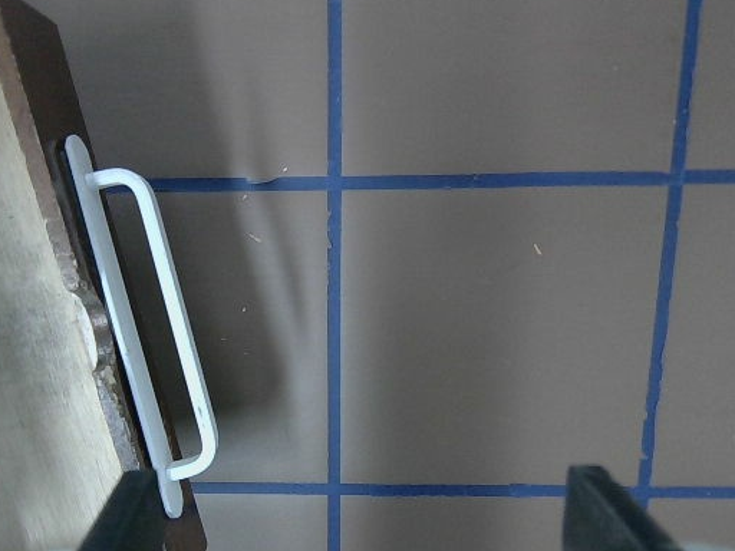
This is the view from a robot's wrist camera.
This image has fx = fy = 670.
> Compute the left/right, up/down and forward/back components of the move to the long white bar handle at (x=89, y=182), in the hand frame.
left 12.7 cm, up 6.9 cm, forward 19.2 cm
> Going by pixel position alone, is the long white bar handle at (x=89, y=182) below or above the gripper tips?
above
